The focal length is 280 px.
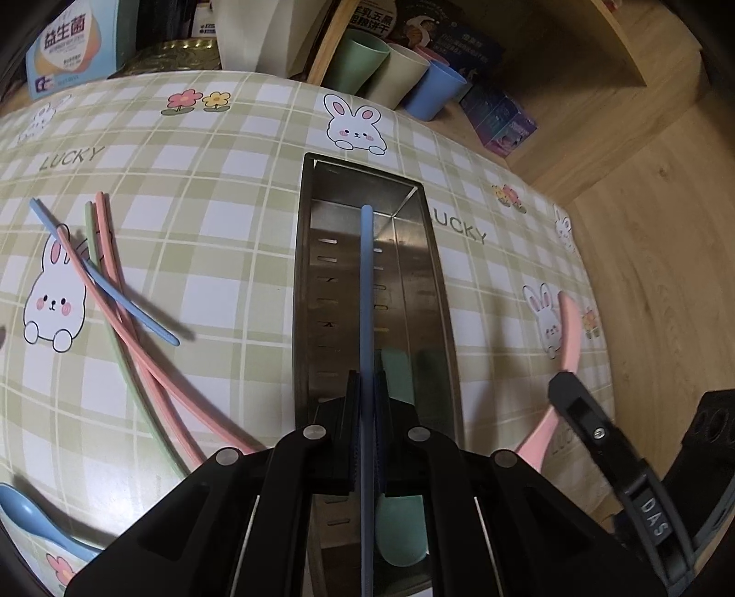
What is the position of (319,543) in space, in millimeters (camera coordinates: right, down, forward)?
(-28, 143, 123)

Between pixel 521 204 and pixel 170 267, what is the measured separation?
0.46m

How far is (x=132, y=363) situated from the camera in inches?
4.70

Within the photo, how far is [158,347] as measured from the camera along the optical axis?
0.13m

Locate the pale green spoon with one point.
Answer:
[398, 524]

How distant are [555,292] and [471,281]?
181 mm

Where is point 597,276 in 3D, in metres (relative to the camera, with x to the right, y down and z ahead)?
(0.444, -0.056, 0.404)

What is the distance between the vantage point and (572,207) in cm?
45.4

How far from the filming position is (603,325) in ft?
1.26

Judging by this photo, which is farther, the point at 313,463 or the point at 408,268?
the point at 408,268

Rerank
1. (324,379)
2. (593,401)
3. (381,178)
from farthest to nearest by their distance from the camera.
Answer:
(381,178) > (324,379) > (593,401)

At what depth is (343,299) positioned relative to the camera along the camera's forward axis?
191 millimetres

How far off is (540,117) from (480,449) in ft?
1.91

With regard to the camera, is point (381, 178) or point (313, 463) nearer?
point (313, 463)

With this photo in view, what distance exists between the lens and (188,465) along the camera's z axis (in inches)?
4.47

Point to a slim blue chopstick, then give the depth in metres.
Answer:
[366, 285], 0.126 metres

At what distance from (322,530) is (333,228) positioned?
208mm

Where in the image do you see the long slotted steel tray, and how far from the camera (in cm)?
(439, 294), 17.4 cm

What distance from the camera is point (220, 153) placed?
0.627 ft

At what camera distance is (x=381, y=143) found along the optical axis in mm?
281
